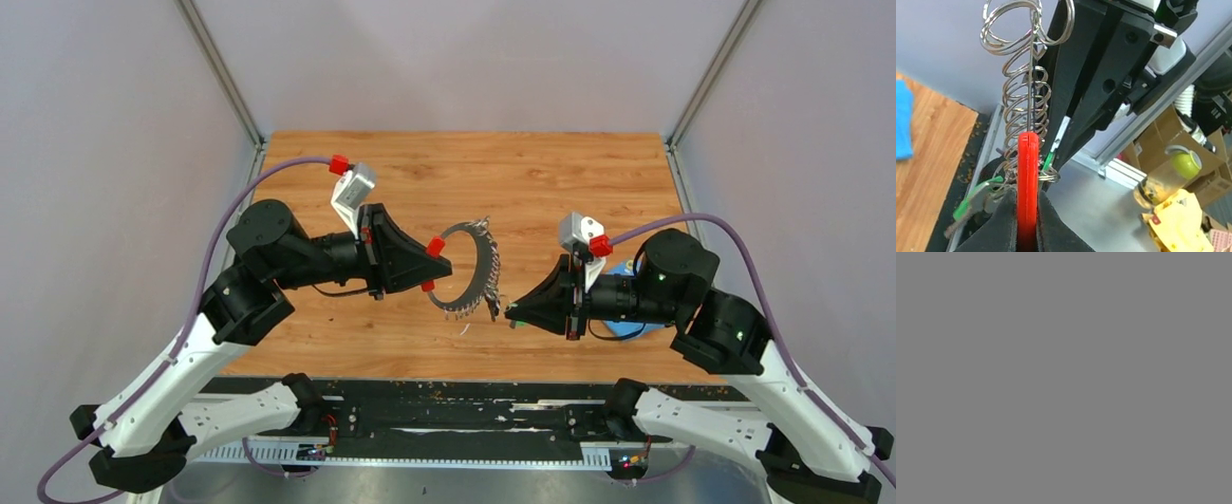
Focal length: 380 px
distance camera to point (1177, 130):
1734 mm
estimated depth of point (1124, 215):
873 mm
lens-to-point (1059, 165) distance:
248 mm
